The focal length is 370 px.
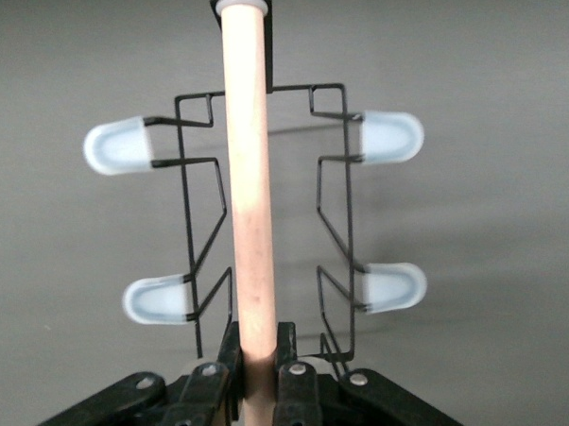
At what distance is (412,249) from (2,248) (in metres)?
0.494

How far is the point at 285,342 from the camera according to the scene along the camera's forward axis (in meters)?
0.139

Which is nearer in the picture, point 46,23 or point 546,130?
point 546,130

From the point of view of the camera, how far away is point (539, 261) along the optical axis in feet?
1.287

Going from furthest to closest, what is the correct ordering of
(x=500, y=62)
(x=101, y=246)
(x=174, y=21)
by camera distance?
1. (x=101, y=246)
2. (x=174, y=21)
3. (x=500, y=62)

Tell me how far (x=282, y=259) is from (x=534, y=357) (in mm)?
306

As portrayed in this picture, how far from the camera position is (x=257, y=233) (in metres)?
0.132

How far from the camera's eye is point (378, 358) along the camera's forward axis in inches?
16.58

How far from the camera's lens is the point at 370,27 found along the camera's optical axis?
382 mm

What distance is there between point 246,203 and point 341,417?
2.93 inches

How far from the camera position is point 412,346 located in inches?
16.37

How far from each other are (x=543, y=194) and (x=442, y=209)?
0.105 metres

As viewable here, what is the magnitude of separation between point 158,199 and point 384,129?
33.8 centimetres

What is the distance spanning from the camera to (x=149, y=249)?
0.433 metres

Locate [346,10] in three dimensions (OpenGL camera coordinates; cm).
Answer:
(6.4, 21.0, -38.3)

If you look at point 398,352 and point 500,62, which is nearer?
point 500,62

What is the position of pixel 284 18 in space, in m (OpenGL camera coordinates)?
(-0.001, 0.206, -0.389)

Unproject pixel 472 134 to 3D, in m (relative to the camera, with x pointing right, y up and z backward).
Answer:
(0.198, 0.083, -0.385)

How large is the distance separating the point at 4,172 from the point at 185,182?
225 millimetres

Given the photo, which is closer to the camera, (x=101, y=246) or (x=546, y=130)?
(x=546, y=130)

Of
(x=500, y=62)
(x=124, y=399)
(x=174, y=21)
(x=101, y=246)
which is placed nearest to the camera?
(x=124, y=399)

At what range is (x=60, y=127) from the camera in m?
0.426

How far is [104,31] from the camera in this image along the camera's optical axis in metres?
0.409
